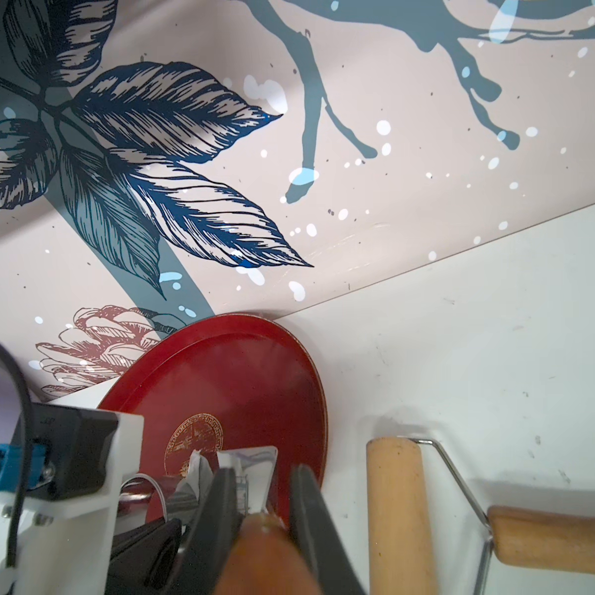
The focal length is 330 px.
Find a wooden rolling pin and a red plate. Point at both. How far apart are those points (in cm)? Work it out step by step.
Wooden rolling pin: pixel (398, 521), depth ≈ 21.2 cm
Red plate: pixel (223, 389), depth ≈ 38.6 cm
Offset across the image ≈ 13.5 cm
Depth offset = 38.6 - 21.2 = 17.4 cm
Distance = sqrt(offset across the image^2 + depth offset^2) = sqrt(13.5^2 + 17.4^2) = 22.0 cm
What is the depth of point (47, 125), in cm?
30.5
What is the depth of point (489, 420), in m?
0.261
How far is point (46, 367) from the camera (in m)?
0.488
